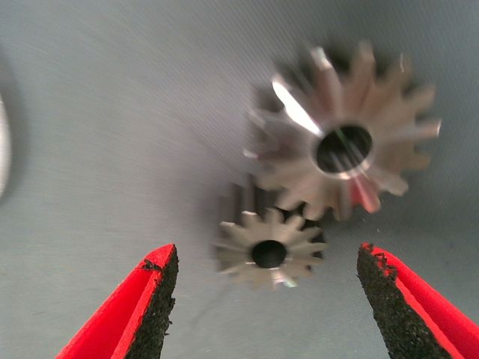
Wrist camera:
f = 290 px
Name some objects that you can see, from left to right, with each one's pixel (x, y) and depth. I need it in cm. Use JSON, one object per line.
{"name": "metal gear", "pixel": [260, 245], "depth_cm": 10.0}
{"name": "metal gear", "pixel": [321, 101], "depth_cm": 7.3}

